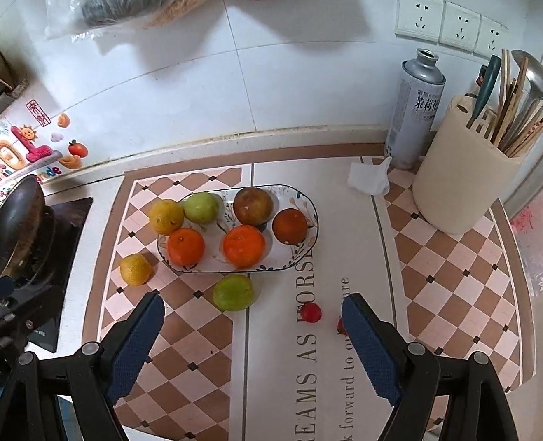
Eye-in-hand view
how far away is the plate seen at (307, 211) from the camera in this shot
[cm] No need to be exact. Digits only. 42
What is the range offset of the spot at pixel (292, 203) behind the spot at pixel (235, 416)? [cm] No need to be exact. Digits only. 15
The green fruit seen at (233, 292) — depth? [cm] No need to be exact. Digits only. 34
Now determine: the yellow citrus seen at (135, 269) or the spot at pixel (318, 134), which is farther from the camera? spot at pixel (318, 134)
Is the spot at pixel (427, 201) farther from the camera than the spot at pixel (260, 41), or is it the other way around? spot at pixel (427, 201)
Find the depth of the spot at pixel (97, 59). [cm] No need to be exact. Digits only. 30
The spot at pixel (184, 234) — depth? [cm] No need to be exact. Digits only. 38
